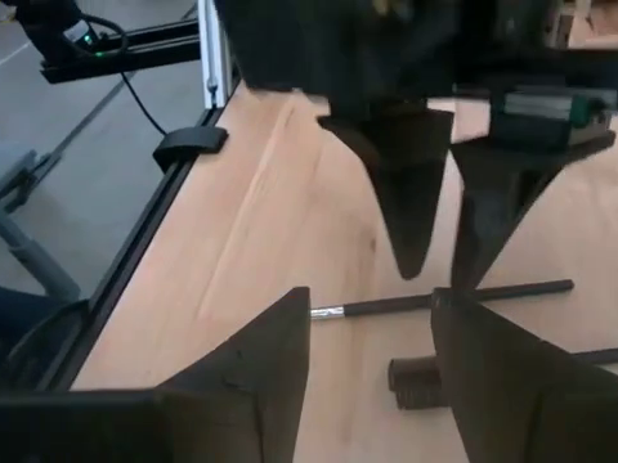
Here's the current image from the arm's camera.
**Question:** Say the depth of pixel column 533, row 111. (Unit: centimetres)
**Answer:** It's roughly 11.6 cm from the lens.

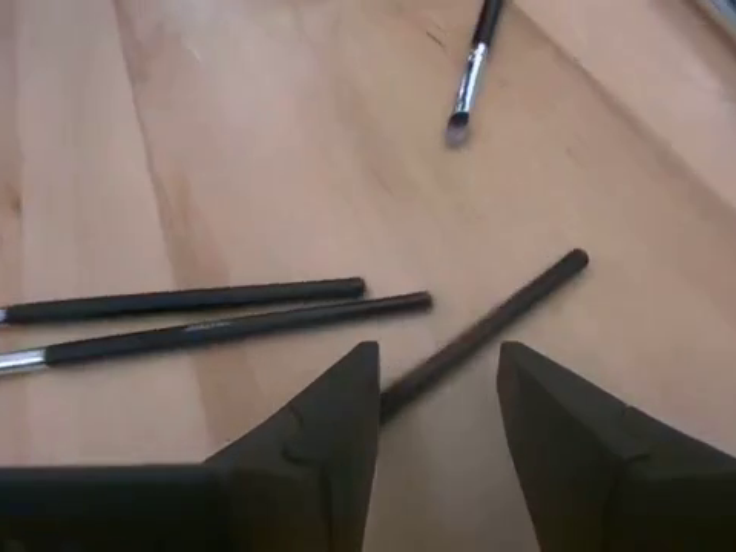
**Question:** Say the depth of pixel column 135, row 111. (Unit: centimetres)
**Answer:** It's roughly 18.7 cm from the lens.

